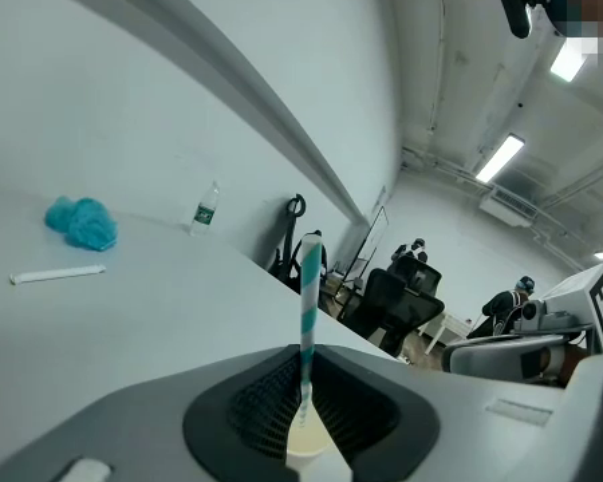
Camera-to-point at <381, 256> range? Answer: Its depth is about 4.08m.
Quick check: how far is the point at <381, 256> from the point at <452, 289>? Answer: My estimate is 1.61m.
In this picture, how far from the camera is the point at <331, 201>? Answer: The point at <331, 201> sits about 2.32m away.
